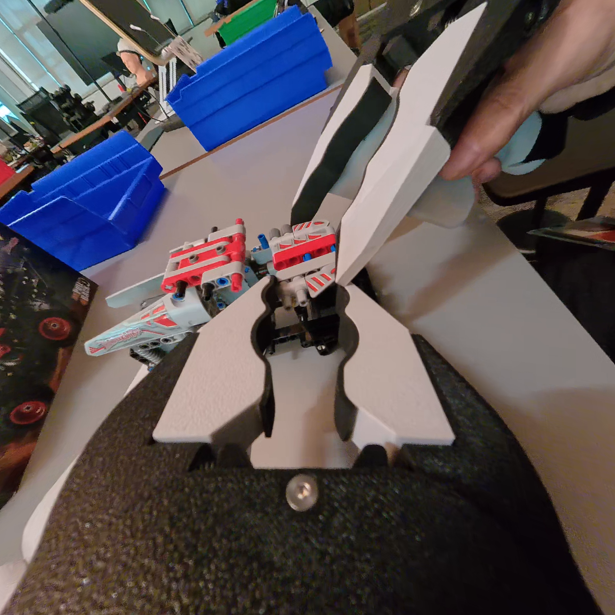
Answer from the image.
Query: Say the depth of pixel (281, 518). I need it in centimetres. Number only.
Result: 5
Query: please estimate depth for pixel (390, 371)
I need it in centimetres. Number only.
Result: 8
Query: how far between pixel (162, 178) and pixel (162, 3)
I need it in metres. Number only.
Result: 7.02
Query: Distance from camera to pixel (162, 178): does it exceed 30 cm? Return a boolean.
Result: true
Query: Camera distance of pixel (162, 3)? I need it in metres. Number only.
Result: 4.79
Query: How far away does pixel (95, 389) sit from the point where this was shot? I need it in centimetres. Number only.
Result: 26
